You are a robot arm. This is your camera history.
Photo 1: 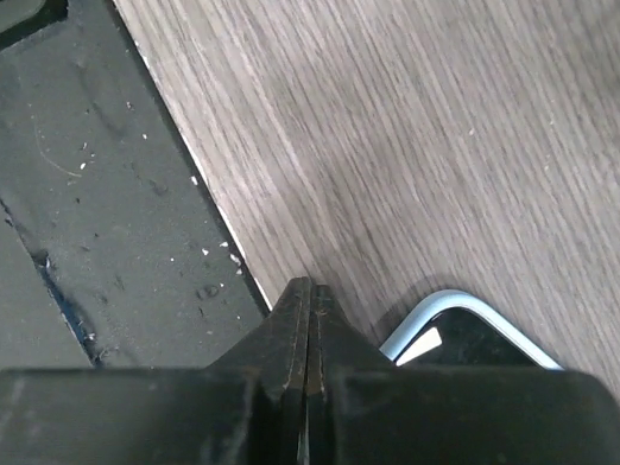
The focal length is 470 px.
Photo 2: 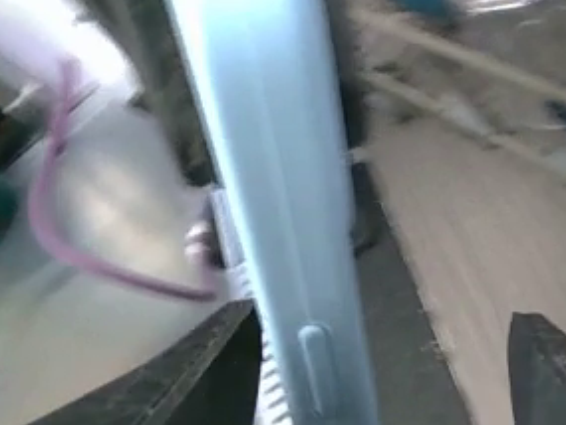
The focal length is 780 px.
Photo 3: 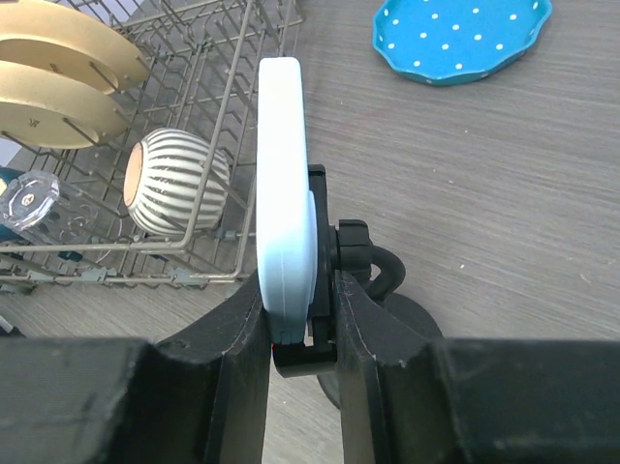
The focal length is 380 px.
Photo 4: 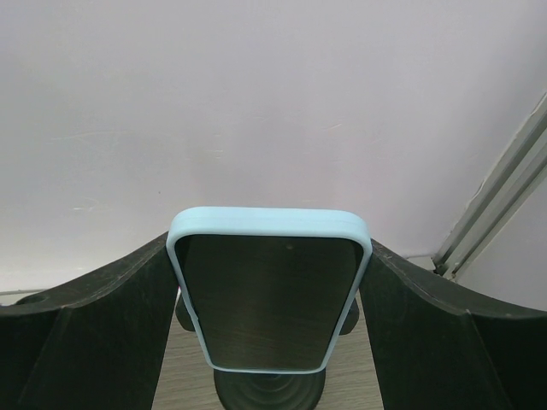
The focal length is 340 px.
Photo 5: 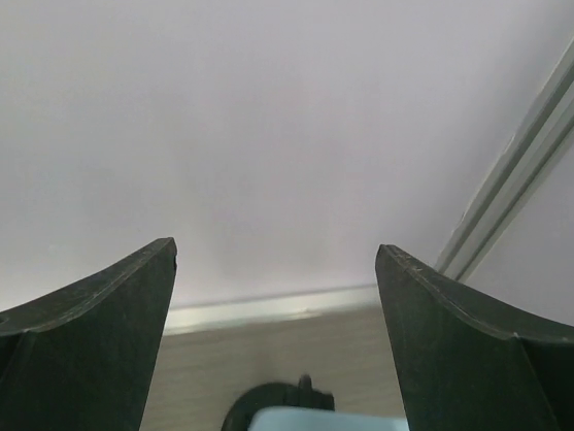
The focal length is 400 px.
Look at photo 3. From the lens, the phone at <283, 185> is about 92 mm away.
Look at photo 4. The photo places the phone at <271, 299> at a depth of 143 mm.
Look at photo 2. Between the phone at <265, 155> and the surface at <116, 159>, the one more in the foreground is the phone at <265, 155>.
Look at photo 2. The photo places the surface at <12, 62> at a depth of 836 mm.
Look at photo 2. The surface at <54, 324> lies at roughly 694 mm from the camera.
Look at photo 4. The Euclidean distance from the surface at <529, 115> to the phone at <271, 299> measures 307 mm.
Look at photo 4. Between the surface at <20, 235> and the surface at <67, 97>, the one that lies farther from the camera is the surface at <20, 235>.
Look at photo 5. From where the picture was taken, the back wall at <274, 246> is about 440 mm away.
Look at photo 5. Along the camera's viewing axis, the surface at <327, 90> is 291 mm out.
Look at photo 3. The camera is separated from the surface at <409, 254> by 365 mm.
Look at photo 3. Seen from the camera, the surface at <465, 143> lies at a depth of 396 mm.
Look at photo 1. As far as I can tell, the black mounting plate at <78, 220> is 152 mm from the camera.
